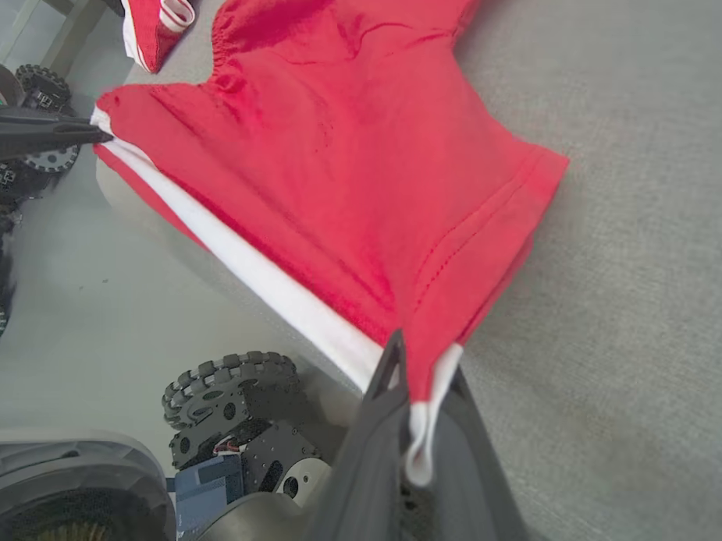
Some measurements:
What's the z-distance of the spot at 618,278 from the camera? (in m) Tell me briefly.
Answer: Approximately 0.159 meters.
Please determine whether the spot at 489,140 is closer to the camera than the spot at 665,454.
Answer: No
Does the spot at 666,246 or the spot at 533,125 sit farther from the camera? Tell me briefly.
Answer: I think the spot at 533,125.
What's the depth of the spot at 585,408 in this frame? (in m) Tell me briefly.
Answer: About 0.151 meters from the camera.
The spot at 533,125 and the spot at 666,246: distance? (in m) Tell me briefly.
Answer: Approximately 0.101 meters.
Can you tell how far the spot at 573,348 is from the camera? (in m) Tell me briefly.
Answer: Close to 0.161 meters.
